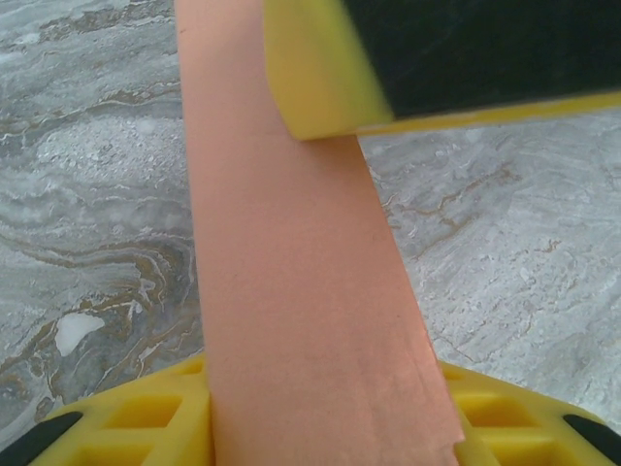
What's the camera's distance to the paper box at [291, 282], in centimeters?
Roughly 7.1 centimeters.
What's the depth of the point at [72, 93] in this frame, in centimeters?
25.0 centimeters or so.
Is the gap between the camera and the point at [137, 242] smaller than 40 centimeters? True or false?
True.
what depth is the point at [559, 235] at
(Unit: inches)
Maybe 7.9 inches.
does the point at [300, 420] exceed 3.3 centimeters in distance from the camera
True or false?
True.
